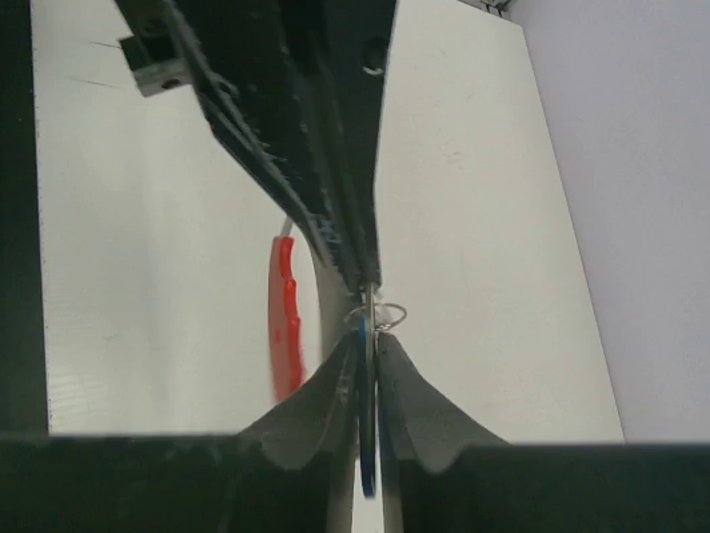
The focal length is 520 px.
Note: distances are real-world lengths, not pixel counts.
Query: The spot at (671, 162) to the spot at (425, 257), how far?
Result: 36.1 cm.
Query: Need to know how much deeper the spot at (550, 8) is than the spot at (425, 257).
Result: 21.6 cm.
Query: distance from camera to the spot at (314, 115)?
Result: 13.5 cm.
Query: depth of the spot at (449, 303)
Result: 61.1 cm.
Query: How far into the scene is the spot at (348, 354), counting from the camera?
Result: 12.5 cm.
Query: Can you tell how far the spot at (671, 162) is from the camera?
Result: 66.8 cm.
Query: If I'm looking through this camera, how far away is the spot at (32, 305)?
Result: 38.7 cm.
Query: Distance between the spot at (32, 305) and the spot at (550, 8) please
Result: 82.8 cm.
